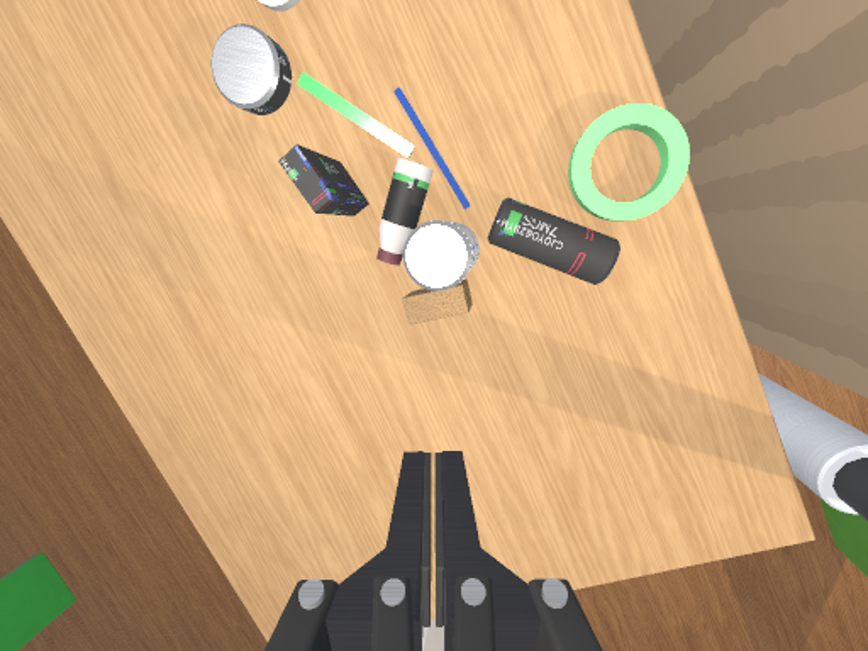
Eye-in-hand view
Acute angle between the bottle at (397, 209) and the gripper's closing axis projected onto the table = 72 degrees
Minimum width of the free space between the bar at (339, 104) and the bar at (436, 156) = 1.2 centimeters
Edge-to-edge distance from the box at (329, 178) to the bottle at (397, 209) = 2.7 centimeters
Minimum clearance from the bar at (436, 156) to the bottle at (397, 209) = 1.0 centimeters
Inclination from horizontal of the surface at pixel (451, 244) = 1 degree
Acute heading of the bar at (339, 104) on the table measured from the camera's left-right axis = 33 degrees
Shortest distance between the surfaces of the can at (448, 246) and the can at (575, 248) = 1.2 centimeters
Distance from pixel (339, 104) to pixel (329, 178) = 12.2 centimeters
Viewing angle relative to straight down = 17 degrees
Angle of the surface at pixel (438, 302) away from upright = 90 degrees
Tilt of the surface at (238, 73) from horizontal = 0 degrees
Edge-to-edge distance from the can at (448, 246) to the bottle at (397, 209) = 1.5 centimeters
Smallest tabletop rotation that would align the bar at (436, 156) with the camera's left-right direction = 57 degrees
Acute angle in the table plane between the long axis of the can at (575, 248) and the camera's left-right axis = 21 degrees
